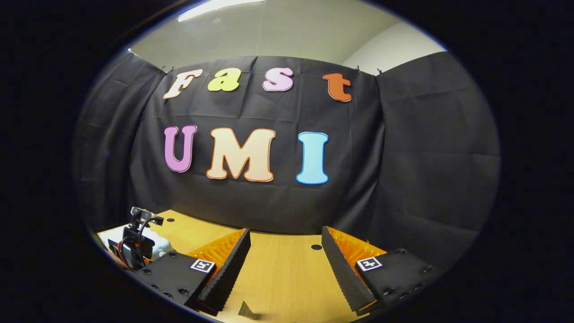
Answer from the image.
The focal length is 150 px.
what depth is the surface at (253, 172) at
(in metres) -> Around 0.704 metres.
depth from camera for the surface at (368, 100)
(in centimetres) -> It's roughly 76.7 centimetres from the lens.
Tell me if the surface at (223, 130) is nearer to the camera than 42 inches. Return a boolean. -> true
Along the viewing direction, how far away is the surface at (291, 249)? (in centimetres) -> I'd estimate 60.1 centimetres.
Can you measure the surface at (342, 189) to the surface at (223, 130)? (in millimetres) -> Looks like 747 millimetres.
